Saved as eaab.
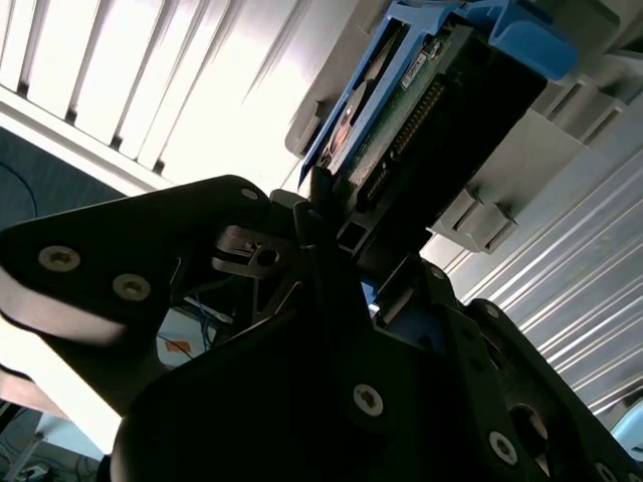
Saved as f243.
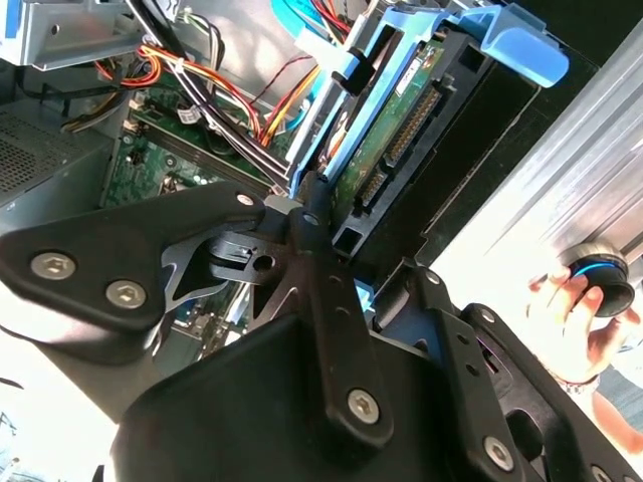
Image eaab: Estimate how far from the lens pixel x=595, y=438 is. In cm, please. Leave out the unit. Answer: 8.8
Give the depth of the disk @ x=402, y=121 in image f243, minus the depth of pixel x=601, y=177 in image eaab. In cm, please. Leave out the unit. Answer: -21.6
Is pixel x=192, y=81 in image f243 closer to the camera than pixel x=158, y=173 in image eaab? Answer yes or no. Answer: Yes.
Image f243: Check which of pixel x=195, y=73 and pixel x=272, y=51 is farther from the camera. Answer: pixel x=272, y=51
